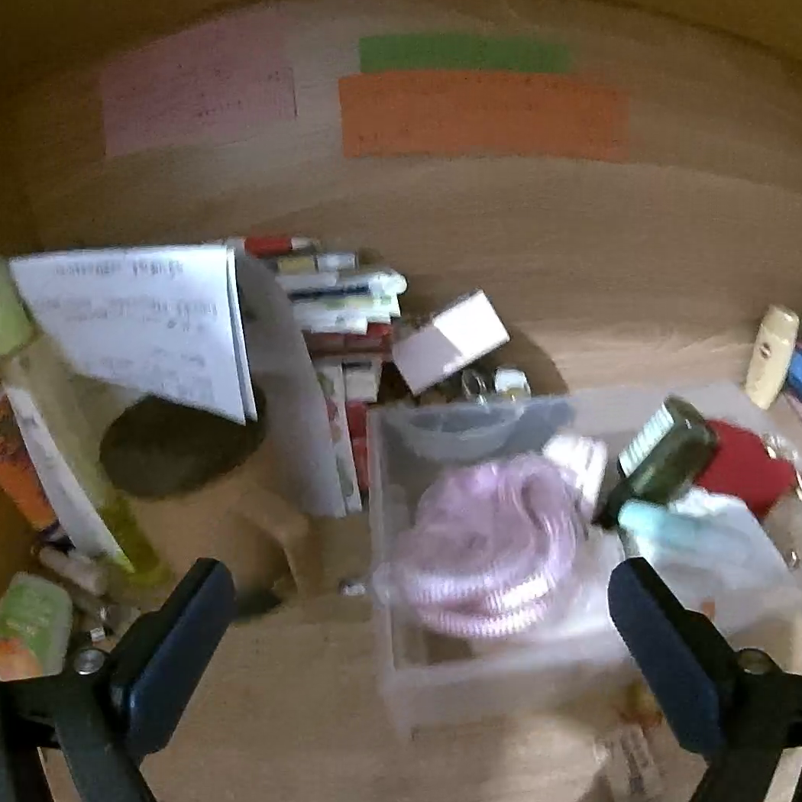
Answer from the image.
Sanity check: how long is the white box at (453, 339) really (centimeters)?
7.0 centimeters
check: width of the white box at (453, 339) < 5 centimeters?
yep
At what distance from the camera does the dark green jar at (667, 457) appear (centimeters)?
22.1 centimeters
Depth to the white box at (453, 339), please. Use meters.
0.287 meters
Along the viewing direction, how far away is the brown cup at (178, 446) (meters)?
0.187 meters
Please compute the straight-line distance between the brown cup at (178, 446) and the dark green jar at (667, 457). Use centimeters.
23.8 centimeters
